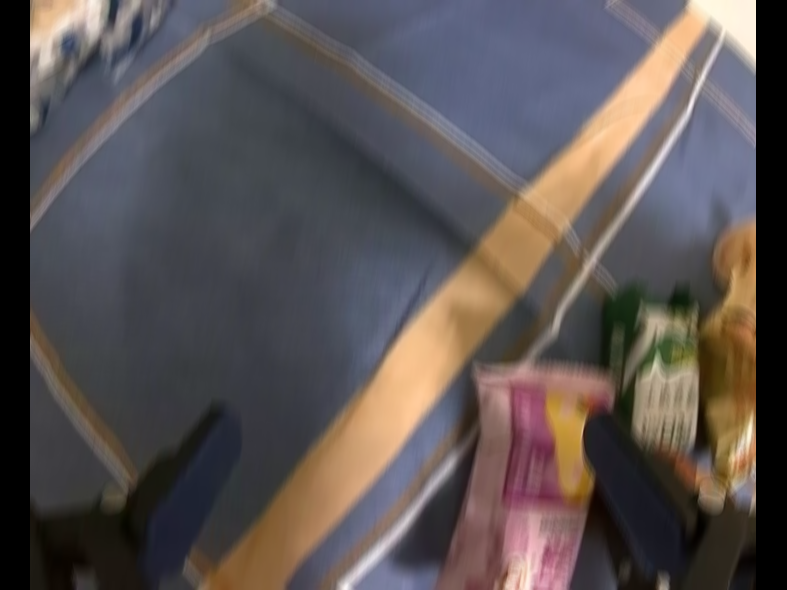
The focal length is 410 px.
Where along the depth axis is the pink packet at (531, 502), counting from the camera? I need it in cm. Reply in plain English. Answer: Seen from the camera, the pink packet at (531, 502) lies at a depth of 10.8 centimetres.
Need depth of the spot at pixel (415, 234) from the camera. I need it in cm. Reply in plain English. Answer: Seen from the camera, the spot at pixel (415, 234) lies at a depth of 16.4 centimetres.
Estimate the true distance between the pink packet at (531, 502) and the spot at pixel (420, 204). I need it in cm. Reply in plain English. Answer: The distance of the pink packet at (531, 502) from the spot at pixel (420, 204) is about 12.2 centimetres.
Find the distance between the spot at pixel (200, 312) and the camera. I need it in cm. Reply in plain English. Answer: From where the picture was taken, the spot at pixel (200, 312) is about 15.0 centimetres away.
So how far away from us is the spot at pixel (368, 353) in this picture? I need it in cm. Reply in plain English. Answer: Relative to the camera, the spot at pixel (368, 353) sits at a depth of 15.2 centimetres.
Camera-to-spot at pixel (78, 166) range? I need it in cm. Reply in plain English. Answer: In camera coordinates, the spot at pixel (78, 166) has a depth of 16.0 centimetres.
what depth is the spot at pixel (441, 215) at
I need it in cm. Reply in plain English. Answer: Relative to the camera, the spot at pixel (441, 215) sits at a depth of 16.7 centimetres.
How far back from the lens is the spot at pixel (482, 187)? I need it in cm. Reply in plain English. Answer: The spot at pixel (482, 187) appears at a camera distance of 17.2 centimetres.
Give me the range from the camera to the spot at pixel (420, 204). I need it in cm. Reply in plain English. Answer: The camera sees the spot at pixel (420, 204) at a depth of 16.7 centimetres.
